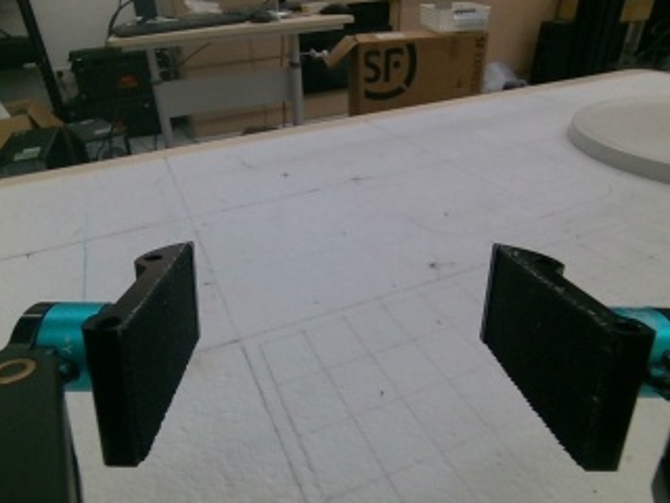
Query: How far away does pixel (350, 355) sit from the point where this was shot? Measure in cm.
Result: 18.5 cm
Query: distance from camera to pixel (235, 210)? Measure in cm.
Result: 29.8 cm
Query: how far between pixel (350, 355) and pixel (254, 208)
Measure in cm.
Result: 14.7 cm
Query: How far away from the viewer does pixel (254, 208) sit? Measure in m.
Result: 0.299 m
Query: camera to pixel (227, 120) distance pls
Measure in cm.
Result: 254.9 cm
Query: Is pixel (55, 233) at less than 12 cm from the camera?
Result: nope
